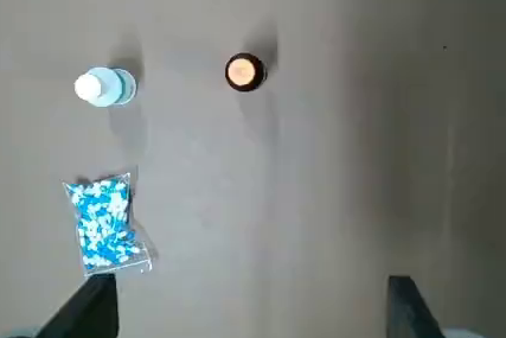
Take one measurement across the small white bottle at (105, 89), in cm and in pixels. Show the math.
Physical span ~ 4.4 cm
Endpoints: (105, 68), (105, 106)
Span in pixels = 106 - 68 = 38 px
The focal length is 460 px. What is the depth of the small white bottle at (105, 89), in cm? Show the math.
Distance = focal length * physical span / span in pixels = 460 * 4.4 / 38 = 53.3 cm
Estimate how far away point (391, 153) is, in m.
0.600
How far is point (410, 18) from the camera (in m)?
0.583
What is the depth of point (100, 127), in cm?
60.4
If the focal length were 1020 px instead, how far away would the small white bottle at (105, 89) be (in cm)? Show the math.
Distance = focal length * physical span / span in pixels = 1020 * 4.4 / 38 = 118.1 cm
